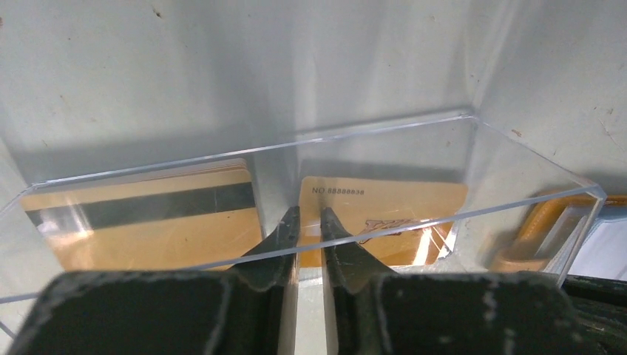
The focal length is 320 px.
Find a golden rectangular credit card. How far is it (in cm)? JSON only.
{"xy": [175, 221], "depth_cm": 14.5}
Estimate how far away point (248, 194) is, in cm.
14.5
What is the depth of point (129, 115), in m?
0.119
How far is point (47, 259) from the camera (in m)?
0.147
